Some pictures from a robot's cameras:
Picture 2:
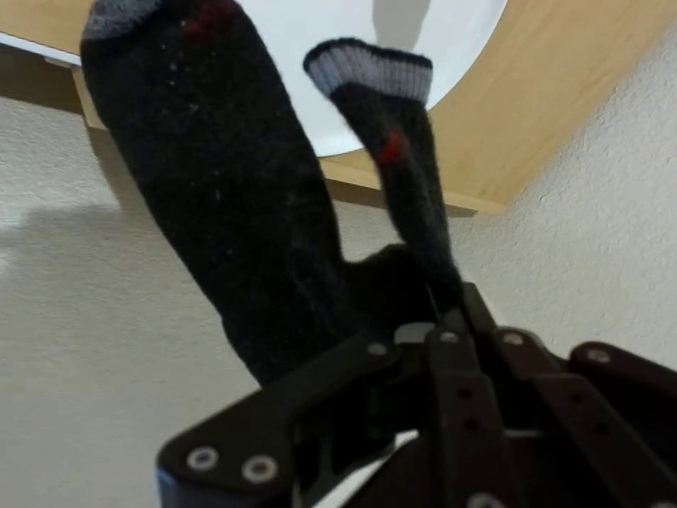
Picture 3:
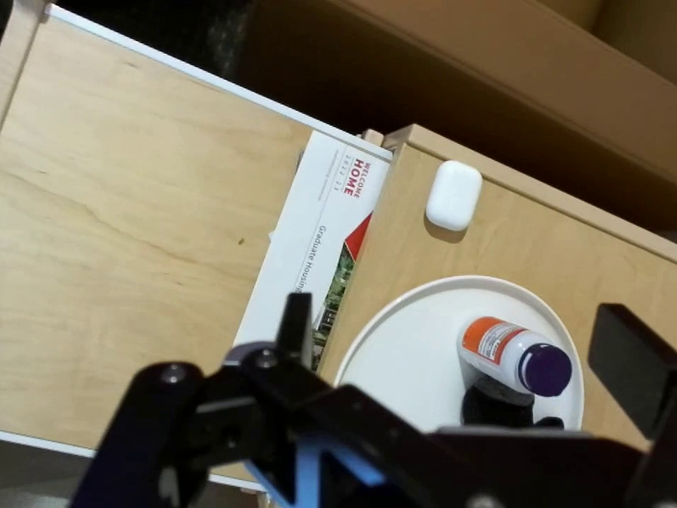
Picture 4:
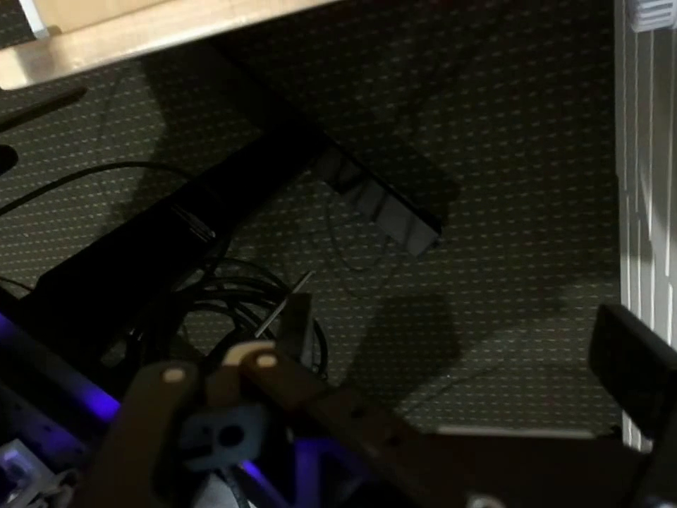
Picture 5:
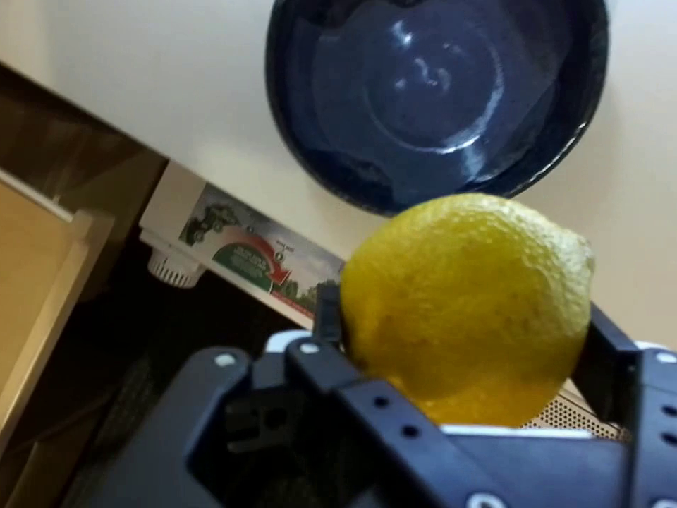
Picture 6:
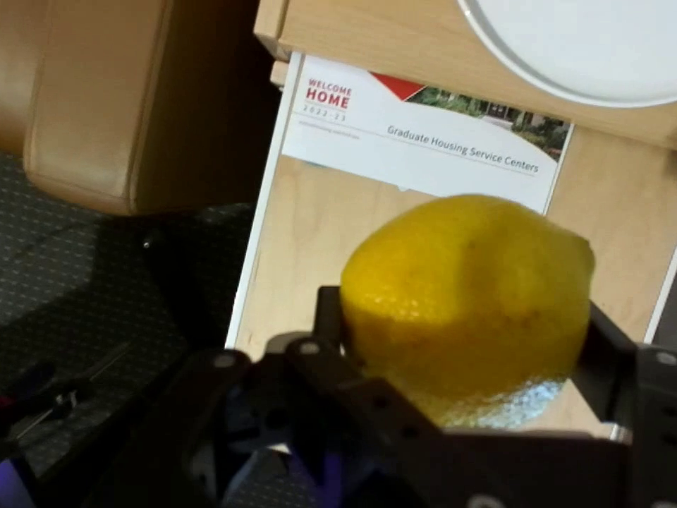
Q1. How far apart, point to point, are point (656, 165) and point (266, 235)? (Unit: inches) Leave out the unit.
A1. 12.9

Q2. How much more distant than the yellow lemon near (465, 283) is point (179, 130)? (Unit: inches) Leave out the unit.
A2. 14.9

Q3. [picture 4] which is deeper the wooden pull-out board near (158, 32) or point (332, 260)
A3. point (332, 260)

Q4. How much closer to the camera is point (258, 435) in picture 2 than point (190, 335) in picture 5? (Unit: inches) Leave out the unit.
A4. 45.2

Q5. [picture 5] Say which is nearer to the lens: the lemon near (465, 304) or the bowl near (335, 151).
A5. lemon

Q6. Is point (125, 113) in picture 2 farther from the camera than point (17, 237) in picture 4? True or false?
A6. false

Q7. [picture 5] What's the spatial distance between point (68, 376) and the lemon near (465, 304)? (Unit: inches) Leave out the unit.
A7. 44.8

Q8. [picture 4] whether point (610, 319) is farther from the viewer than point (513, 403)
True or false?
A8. false

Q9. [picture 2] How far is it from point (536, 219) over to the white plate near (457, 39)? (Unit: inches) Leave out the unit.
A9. 12.7

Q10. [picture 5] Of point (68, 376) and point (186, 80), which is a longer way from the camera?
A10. point (68, 376)

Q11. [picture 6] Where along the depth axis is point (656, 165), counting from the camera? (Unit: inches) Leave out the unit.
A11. 16.2

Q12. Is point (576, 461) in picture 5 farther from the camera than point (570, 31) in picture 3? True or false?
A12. false

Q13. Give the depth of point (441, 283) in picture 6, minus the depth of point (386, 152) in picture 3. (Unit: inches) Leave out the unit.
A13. -14.5

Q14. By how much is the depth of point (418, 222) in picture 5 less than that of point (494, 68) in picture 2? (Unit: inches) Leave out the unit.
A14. 14.3

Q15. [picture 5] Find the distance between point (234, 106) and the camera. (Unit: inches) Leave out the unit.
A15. 14.5

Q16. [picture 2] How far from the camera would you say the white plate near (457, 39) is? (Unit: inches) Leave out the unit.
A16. 17.7

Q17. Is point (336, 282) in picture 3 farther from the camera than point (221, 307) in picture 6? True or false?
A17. false

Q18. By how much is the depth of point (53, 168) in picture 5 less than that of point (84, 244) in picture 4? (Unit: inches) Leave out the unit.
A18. 20.2

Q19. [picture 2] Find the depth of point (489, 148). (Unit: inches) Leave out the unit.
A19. 23.2

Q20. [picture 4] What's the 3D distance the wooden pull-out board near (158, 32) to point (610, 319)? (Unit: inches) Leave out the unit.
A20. 9.5

